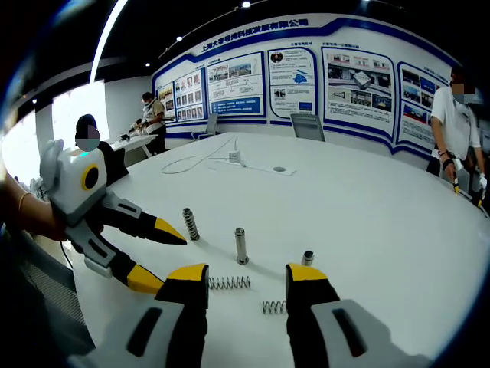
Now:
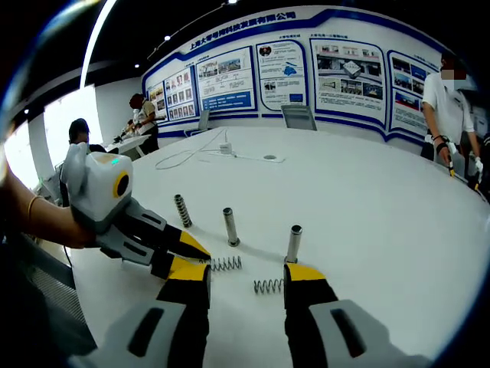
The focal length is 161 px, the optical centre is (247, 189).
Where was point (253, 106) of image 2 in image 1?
[261, 113]
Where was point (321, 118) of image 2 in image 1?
[330, 128]
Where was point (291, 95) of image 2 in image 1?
[300, 103]
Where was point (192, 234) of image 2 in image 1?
[200, 248]
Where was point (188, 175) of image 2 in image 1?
[196, 182]
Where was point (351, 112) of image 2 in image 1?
[360, 123]
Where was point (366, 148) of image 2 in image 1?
[374, 162]
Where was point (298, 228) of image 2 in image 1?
[311, 253]
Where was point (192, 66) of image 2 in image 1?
[203, 68]
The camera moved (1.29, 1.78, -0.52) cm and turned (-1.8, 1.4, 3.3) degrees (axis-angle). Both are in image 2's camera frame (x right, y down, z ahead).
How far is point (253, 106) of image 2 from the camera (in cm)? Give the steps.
Match in image 1: (261, 113)
Lens distortion: too large to triangulate
Depth: about 220.9 cm
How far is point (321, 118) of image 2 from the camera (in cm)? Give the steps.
Match in image 1: (330, 128)
Lens distortion: too large to triangulate
Depth: about 179.5 cm
